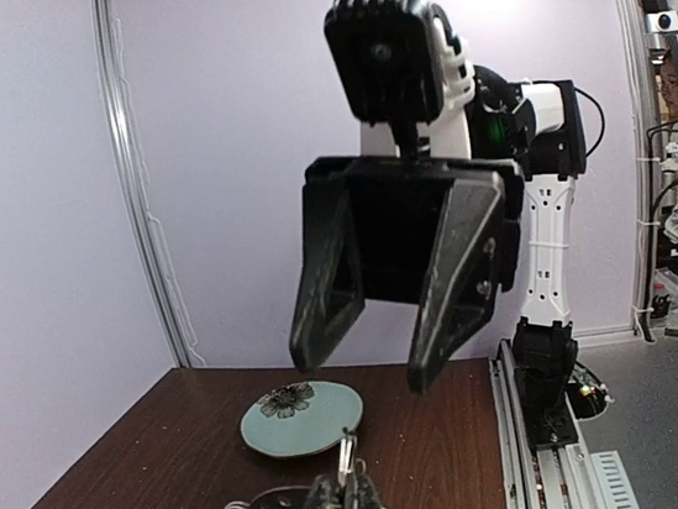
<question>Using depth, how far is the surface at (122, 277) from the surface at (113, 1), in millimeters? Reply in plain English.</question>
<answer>Estimated: 641 mm.</answer>
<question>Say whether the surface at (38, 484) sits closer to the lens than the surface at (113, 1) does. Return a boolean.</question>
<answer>True</answer>
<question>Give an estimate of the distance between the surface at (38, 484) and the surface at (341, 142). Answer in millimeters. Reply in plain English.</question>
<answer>Somewhere around 805 mm.</answer>
